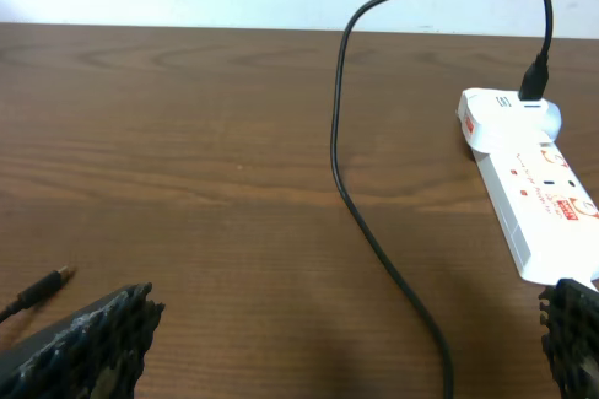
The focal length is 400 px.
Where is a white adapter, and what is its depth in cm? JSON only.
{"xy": [564, 246], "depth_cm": 23.5}
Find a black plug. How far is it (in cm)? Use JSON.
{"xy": [537, 75], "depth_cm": 29.9}
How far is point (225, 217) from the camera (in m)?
0.289
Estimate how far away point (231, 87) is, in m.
0.438
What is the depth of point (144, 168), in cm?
33.2
